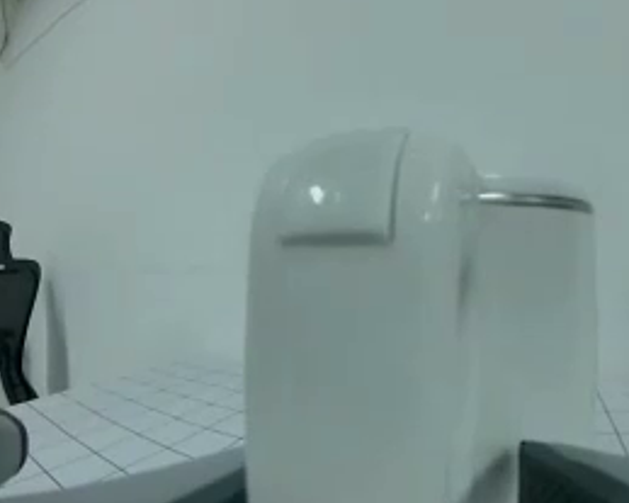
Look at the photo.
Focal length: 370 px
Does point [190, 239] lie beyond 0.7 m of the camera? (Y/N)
Y
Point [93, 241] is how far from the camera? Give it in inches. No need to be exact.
approx. 44 in
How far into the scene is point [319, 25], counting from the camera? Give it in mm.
approx. 747 mm
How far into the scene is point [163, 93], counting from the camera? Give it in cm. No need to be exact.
approx. 98 cm
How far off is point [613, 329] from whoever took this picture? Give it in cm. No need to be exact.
approx. 47 cm
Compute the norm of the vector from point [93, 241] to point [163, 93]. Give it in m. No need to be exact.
approx. 0.50 m
